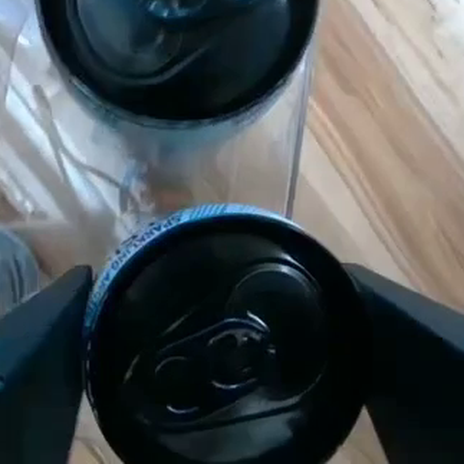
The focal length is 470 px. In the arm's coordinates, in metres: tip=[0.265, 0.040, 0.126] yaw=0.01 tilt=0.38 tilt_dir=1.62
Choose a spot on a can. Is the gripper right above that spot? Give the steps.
Can: pixel (229, 332)
Where the gripper would land: (220, 285)
Offset right in the picture ≈ 0.000 m
Offset up in the picture ≈ -0.005 m
Picture right, in the arm's axes = (cos(yaw), sin(yaw)) = (cos(0.01), sin(0.01)) = (1.000, 0.010)
Picture up, in the arm's axes = (-sin(yaw), cos(yaw)) = (-0.010, 1.000)
Move = offset right * picture right + offset up * picture up = 0.000 * (1.000, 0.010) + (-0.005) * (-0.010, 1.000) = (0.000, -0.005) m
Target = tip + move = (0.265, 0.040) + (0.000, -0.005) = (0.265, 0.035) m
Distance to move = sqrt(0.000^2 + (-0.005)^2) = 0.005 m
Lined up (within 0.02 m)? 0.005 < 0.02, so yes
